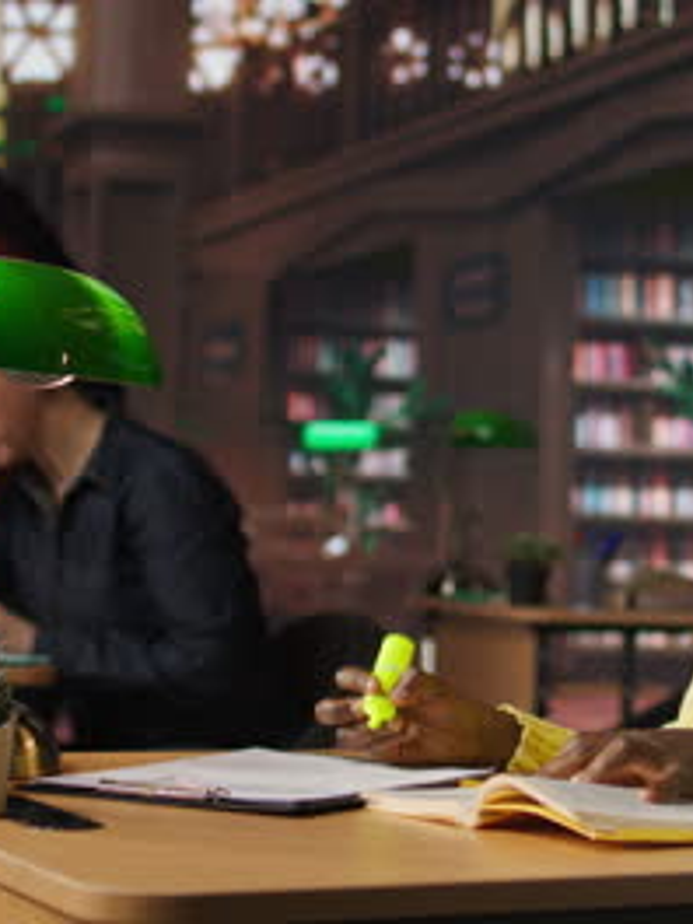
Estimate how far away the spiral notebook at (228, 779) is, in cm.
176.9
